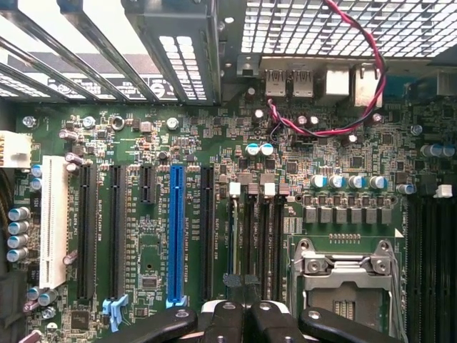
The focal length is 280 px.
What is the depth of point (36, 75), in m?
0.150
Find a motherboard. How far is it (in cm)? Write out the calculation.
Position in the image: (172, 203)
Opposite edges: (27, 219), (408, 213)
Size in pixels = √((408 - 27)² + (219 - 213)²) = 381 px
Actual size ≈ 26.8 cm
Depth = focal length · actual size / size in pixels = 280 · 26.8 / 381 = 19.7 cm
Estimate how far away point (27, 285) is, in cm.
19.1
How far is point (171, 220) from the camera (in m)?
0.188
